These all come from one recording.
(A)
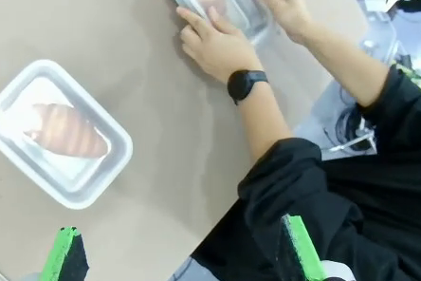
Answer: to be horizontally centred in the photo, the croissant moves right.
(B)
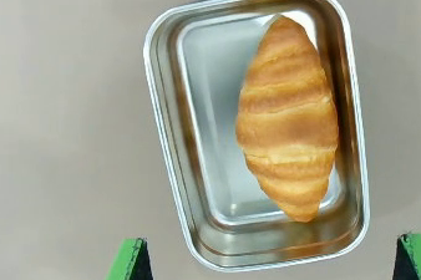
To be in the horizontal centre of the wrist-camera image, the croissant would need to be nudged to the left.
